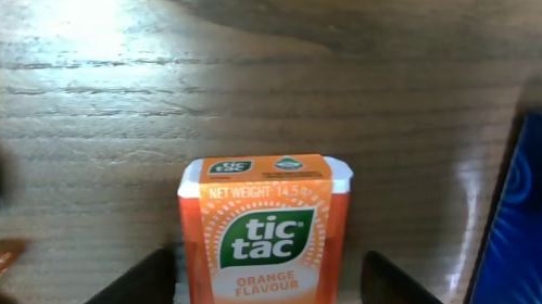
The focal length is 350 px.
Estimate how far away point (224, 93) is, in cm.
8.4
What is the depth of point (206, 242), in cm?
7.5
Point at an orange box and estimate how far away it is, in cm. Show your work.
Pixel: (264, 203)
Opposite edges: (185, 245), (341, 245)
Size in the image = 341 − 185 = 156 px
True size ≈ 3.5 cm
Distance = focal length × true size / size in the image = 350 × 3.5 / 156 = 7.9 cm
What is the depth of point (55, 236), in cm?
9.1
